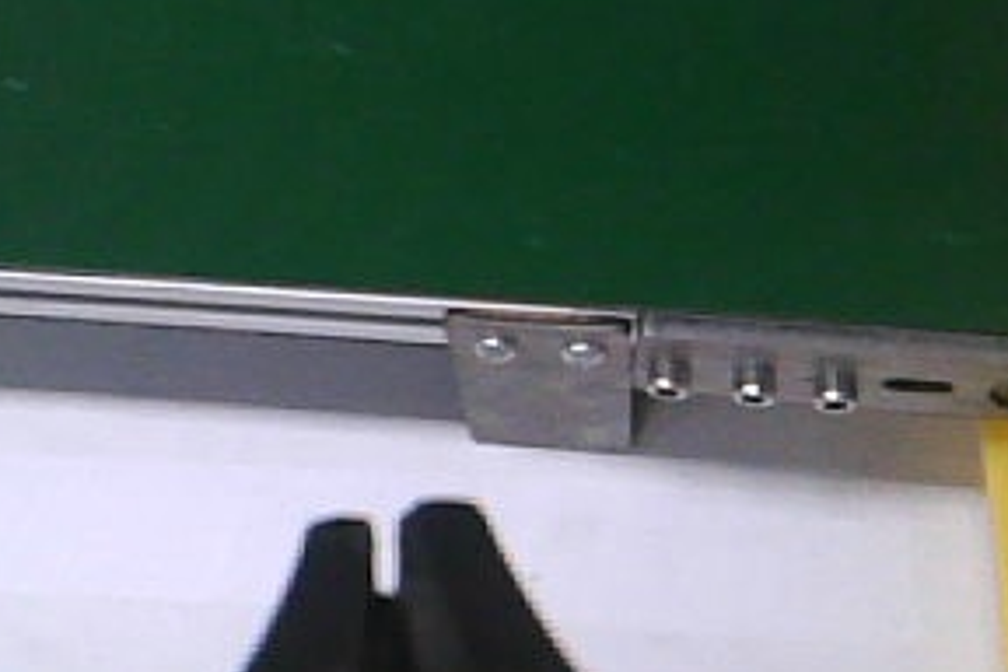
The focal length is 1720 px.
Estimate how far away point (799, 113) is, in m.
0.314
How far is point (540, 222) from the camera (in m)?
0.310
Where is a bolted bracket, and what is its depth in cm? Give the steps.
Position in the image: (537, 376)
Endpoints: (455, 379), (630, 384)
Apparent size = √((630 - 455)² + (384 - 379)²) = 175 px
Physical size ≈ 3.4 cm
Distance = focal length × physical size / apparent size = 1720 × 3.4 / 175 = 33.4 cm
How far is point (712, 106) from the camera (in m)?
0.317
